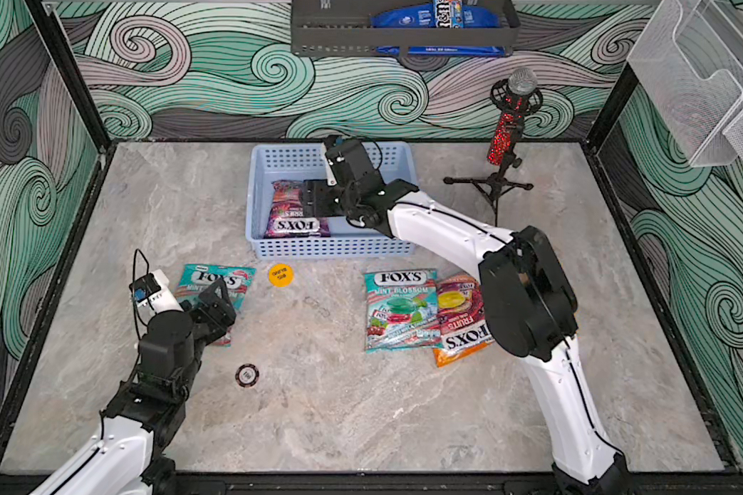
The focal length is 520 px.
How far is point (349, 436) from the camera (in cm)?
81.9
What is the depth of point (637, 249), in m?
1.10
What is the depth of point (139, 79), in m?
1.16
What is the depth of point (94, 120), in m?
1.20
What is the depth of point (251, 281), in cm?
99.2
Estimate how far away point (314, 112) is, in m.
1.21
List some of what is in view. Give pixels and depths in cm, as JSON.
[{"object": "small snack packet in shelf", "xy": [448, 1], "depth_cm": 92.7}, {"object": "small black ring", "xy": [246, 375], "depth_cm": 87.8}, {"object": "red microphone on tripod", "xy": [513, 98], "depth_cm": 97.7}, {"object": "blue package in shelf", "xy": [414, 16], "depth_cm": 94.9}]
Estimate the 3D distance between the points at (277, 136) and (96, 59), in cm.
43.1
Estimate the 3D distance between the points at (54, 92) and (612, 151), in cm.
125.4
